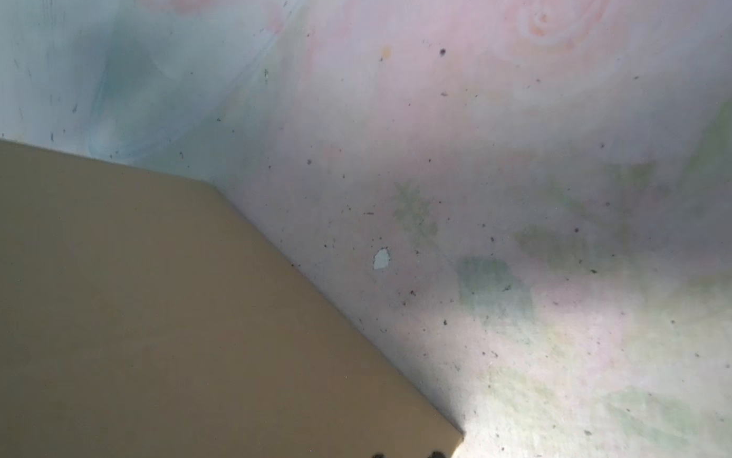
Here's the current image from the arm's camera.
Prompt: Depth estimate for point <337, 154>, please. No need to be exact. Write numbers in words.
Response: Twenty-two centimetres.

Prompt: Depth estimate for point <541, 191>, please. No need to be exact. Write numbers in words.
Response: Seventeen centimetres.

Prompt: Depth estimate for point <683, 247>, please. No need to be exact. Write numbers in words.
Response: Fourteen centimetres.

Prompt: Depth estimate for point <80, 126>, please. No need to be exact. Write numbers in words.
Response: Thirty-five centimetres.

